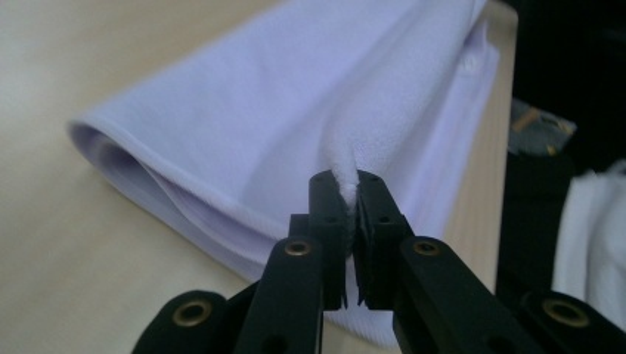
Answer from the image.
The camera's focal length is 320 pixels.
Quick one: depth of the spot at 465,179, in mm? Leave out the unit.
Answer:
262
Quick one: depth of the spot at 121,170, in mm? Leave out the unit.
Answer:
182
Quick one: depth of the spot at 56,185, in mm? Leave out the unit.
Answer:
183
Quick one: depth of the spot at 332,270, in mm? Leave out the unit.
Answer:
80
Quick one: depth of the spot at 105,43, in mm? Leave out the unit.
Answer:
267
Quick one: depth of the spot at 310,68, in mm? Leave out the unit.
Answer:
266
